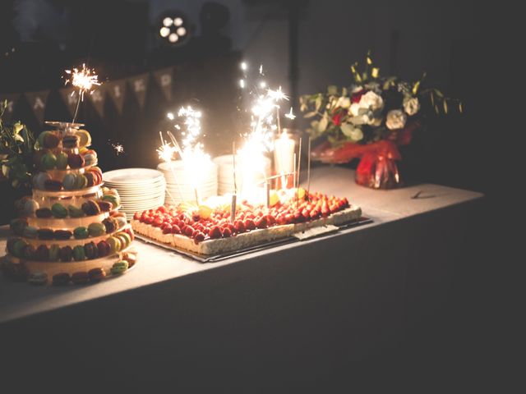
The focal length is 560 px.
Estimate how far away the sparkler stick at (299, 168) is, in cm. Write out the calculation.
Endpoints: (299, 137), (298, 197)
Actual span ≈ 22.6 cm
Span in the image = √((299 - 298)² + (197 - 137)²) = 60 px
Distance from the camera = focal length × actual span / span in the image = 560 × 22.6 / 60 = 210.9 cm
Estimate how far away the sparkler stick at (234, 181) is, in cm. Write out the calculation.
Endpoints: (235, 143), (233, 221)
Actual span ≈ 25.8 cm
Span in the image = √((235 - 233)² + (221 - 143)²) = 78 px
Distance from the camera = focal length × actual span / span in the image = 560 × 25.8 / 78 = 185.2 cm
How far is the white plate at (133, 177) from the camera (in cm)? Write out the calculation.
Endpoints: (102, 179), (163, 174)
Actual span ≈ 22.8 cm
Span in the image = √((163 - 102)² + (179 - 174)²) = 61 px
Distance from the camera = focal length × actual span / span in the image = 560 × 22.8 / 61 = 209.3 cm
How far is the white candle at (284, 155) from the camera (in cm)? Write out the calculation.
Endpoints: (285, 129), (283, 188)
Actual span ≈ 25.5 cm
Span in the image = √((285 - 283)² + (188 - 129)²) = 59 px
Distance from the camera = focal length × actual span / span in the image = 560 × 25.5 / 59 = 242.0 cm
